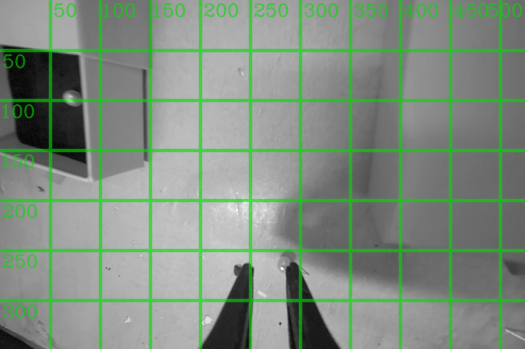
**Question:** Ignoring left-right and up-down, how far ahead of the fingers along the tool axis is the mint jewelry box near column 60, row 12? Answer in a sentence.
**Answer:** To be level with the mint jewelry box near column 60, row 12, the gripper must still advance 39 millimeters.

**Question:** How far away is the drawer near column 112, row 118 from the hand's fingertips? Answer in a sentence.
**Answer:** Measured at the fingertips, my distance to the drawer near column 112, row 118 is 108 millimeters.

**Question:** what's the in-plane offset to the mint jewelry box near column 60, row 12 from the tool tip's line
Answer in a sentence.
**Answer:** Relative to where the gripper currently aims, the mint jewelry box near column 60, row 12 lies 86 millimeters to the left and 100 millimeters up.

